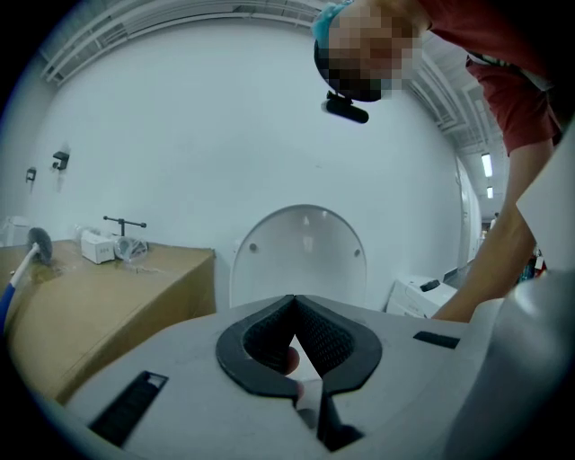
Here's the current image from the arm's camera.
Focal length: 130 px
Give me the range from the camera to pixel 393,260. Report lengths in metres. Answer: Depth: 0.726 m.
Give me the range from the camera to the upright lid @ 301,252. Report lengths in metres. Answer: Depth: 0.318 m.
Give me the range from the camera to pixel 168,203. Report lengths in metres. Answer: Depth: 0.402 m.
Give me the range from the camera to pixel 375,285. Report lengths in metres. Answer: Depth: 0.683 m.
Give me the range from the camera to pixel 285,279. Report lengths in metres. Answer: Depth: 0.304 m.
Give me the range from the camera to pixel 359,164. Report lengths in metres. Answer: Depth: 0.637 m.
